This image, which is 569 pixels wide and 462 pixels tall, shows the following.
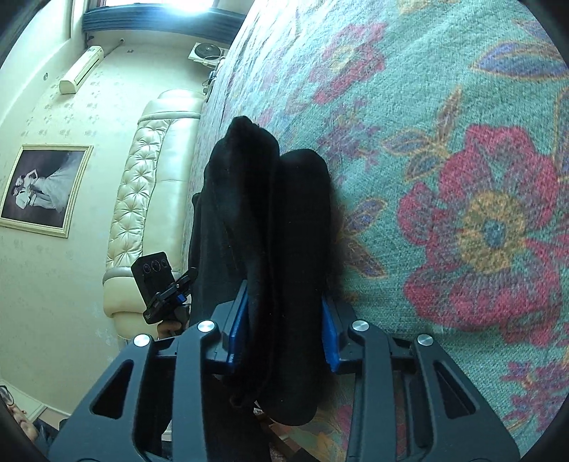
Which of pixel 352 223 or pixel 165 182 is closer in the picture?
pixel 352 223

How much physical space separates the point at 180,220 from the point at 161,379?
136.5cm

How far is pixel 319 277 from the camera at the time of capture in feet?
0.333

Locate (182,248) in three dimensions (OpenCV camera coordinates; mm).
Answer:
(-607, 106, 1214)

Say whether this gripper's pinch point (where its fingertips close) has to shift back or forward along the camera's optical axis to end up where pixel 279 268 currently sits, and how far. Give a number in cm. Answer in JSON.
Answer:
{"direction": "back", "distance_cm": 2.5}

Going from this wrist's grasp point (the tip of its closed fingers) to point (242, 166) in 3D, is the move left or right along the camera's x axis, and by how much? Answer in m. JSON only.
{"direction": "left", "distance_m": 0.022}

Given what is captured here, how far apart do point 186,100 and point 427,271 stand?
2012 millimetres

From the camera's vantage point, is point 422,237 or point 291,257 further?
point 291,257

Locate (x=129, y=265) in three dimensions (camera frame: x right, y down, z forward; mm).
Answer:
(-966, 217, 1105)

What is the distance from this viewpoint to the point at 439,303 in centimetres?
5.8

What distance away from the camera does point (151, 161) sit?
4.384ft

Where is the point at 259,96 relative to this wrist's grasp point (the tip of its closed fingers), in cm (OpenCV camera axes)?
(-3.5, -22.1, 13.0)

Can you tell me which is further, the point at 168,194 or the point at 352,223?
the point at 168,194

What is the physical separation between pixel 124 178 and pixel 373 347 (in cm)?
176.2

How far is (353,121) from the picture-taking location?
102mm

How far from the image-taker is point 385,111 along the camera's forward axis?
82mm

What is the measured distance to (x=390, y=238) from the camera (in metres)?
0.080

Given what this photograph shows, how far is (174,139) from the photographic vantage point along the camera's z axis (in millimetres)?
1395

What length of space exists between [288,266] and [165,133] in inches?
69.65

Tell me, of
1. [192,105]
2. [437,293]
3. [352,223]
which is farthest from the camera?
[192,105]

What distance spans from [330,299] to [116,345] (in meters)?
1.827

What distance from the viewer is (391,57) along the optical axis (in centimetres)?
7.4

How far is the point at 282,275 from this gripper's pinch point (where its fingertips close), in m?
0.030

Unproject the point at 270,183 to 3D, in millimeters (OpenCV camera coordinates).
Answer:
(-7, -25, 112)

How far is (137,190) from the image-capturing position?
4.141 feet

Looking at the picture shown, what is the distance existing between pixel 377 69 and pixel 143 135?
6.115ft

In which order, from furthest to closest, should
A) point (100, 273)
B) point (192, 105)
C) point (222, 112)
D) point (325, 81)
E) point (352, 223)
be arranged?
point (192, 105)
point (100, 273)
point (222, 112)
point (325, 81)
point (352, 223)
